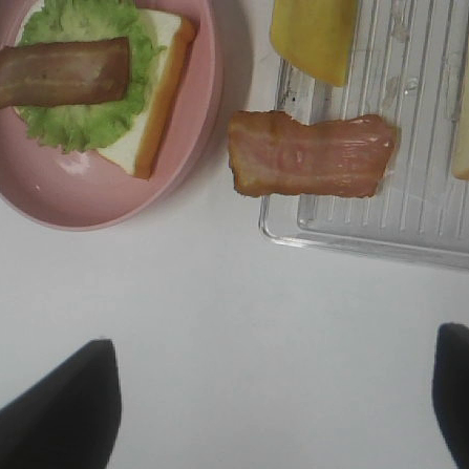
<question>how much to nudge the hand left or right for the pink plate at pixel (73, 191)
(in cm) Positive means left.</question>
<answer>13.4</answer>
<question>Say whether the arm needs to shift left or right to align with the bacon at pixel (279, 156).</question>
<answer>right</answer>
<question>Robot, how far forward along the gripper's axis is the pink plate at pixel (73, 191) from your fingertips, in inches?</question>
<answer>10.6</answer>
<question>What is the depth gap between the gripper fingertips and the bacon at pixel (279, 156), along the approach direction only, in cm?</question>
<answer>18.0</answer>
